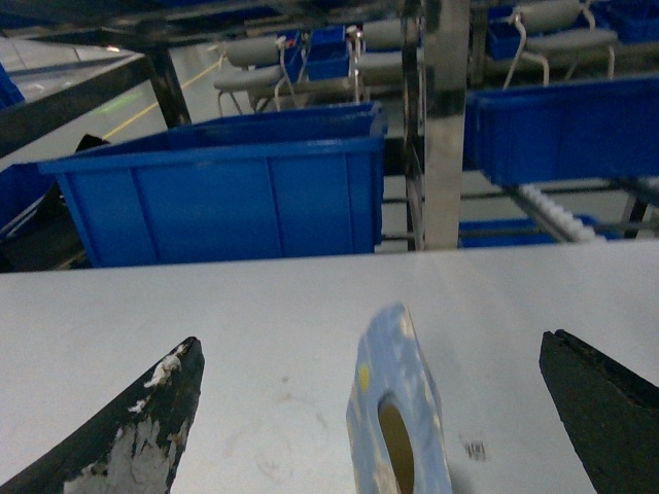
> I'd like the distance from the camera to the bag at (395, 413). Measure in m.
0.170 m
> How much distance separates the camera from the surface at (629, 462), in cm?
7.7 cm
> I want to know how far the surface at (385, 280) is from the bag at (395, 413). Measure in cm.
28.8 cm
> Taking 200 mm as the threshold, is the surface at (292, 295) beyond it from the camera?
yep
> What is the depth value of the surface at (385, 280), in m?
0.454 m
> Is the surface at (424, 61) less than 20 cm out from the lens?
nope
